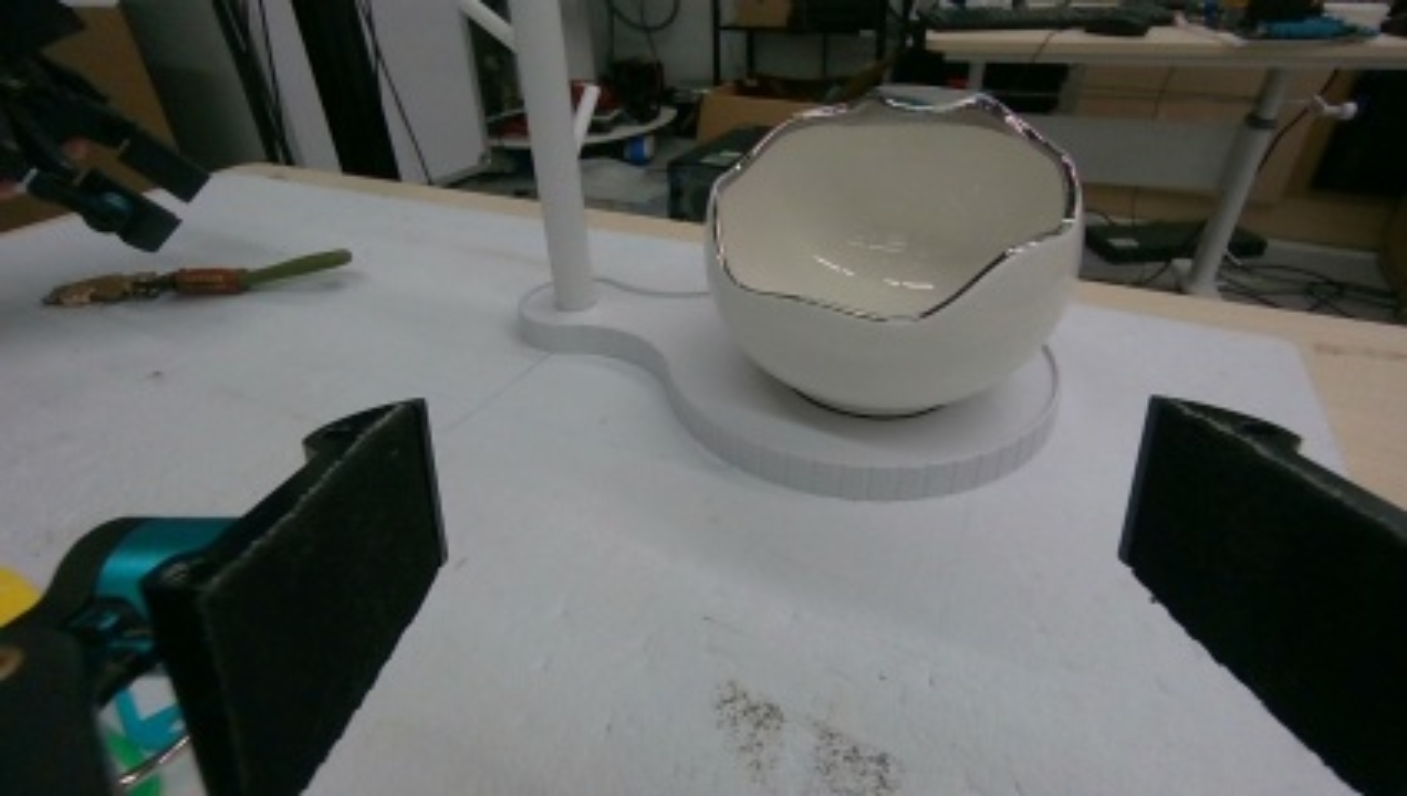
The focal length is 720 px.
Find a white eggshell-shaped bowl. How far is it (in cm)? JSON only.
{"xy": [897, 263], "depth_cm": 31.3}
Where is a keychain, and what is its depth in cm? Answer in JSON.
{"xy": [200, 280], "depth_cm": 41.3}
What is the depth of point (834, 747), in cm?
18.2
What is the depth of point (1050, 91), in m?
2.20
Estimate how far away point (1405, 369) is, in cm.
33.3
